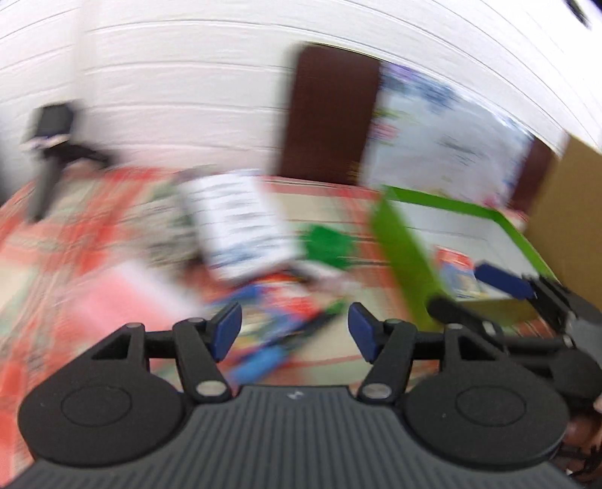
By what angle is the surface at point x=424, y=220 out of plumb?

11°

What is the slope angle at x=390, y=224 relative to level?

86°

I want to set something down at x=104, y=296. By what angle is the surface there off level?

1°

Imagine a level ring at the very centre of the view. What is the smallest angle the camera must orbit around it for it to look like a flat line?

38°

